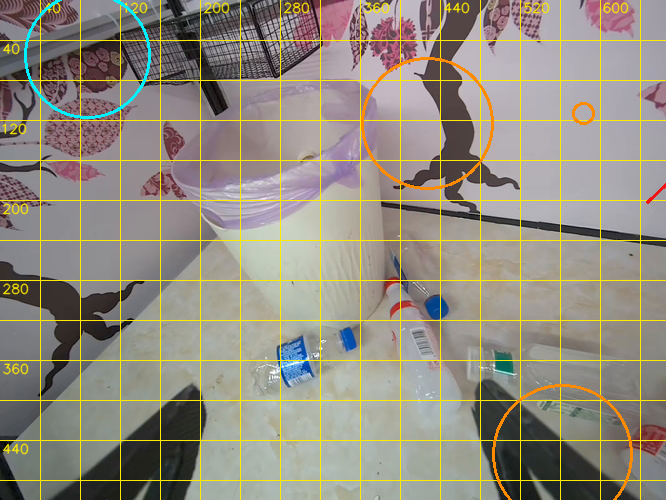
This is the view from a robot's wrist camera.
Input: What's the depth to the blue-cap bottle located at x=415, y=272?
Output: Roughly 45.4 centimetres.
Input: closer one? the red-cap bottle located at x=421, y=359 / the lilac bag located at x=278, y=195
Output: Looks like the lilac bag.
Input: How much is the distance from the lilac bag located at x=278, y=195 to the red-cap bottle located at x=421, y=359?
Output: Close to 25.6 centimetres.
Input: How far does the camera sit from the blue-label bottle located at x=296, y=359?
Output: Roughly 39.9 centimetres from the viewpoint.
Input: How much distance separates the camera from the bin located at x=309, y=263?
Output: About 33.9 centimetres.
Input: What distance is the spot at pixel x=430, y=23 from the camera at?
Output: Approximately 43.0 centimetres.
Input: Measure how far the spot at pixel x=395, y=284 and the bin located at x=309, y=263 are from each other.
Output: Somewhere around 19.2 centimetres.
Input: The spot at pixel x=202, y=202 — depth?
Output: Depth: 28.9 centimetres.
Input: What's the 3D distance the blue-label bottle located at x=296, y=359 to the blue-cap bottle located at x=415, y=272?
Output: 22.2 centimetres or so.
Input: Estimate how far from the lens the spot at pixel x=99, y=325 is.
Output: I'd say 62.7 centimetres.
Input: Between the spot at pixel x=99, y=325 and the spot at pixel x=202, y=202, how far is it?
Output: I'd say 54.4 centimetres.
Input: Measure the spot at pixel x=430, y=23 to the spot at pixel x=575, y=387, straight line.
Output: I'd say 50.6 centimetres.
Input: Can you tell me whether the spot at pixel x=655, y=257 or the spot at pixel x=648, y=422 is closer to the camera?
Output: Looks like the spot at pixel x=648, y=422.
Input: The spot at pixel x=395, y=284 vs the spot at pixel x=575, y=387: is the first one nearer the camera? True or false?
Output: False
